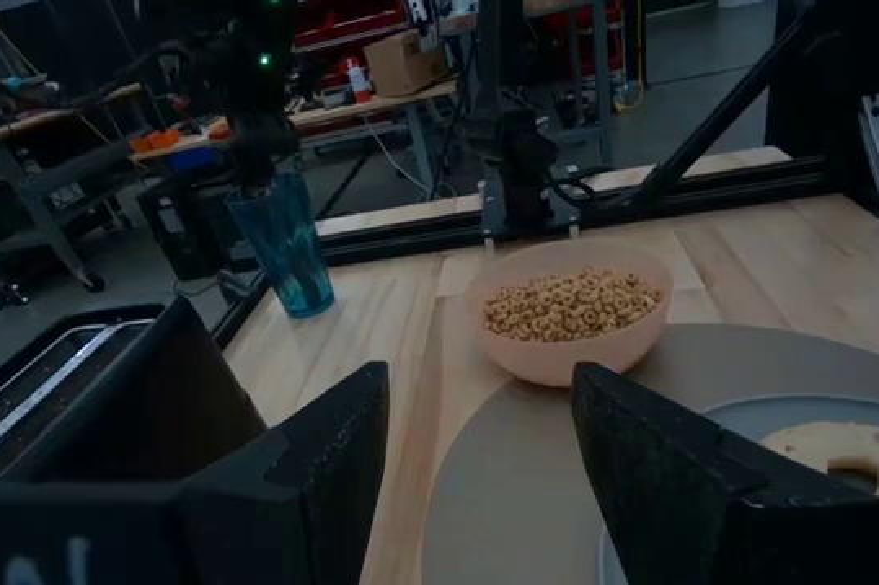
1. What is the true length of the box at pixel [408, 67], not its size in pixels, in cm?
39
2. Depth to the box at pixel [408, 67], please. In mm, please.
2558
